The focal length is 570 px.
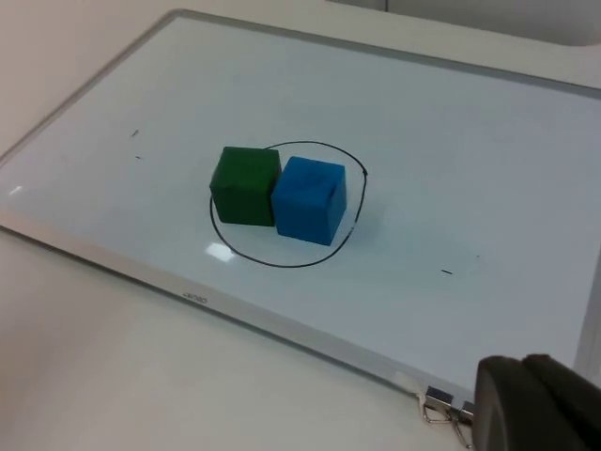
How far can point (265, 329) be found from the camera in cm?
44.5

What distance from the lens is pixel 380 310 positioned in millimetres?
447

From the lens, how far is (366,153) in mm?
564

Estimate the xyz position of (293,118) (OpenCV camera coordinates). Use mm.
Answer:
(-6, -131, 608)

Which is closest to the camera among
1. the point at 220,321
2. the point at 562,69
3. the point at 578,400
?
the point at 578,400

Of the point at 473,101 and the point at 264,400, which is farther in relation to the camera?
the point at 473,101

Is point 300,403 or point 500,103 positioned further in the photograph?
point 500,103

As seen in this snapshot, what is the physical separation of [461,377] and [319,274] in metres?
0.137

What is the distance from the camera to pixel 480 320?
1.427 ft

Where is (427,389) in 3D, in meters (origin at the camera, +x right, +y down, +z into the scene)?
(0.089, 0.103, 0.401)

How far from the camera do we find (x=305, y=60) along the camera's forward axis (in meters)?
0.675

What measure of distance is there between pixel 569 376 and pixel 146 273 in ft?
1.391

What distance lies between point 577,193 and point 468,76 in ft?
0.628

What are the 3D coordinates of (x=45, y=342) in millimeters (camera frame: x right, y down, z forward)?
(-201, 80, 458)

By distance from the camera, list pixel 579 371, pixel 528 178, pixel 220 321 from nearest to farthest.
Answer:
pixel 579 371
pixel 220 321
pixel 528 178

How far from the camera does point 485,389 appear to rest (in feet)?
0.375

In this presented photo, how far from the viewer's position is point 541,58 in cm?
65.0

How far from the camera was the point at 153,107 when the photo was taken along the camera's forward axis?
642mm

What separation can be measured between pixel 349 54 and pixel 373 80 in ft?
0.195

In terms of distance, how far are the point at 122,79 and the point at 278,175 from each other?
0.985 ft

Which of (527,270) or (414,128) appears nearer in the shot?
(527,270)

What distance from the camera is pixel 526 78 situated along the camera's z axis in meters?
0.618

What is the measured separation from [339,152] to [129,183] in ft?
0.688
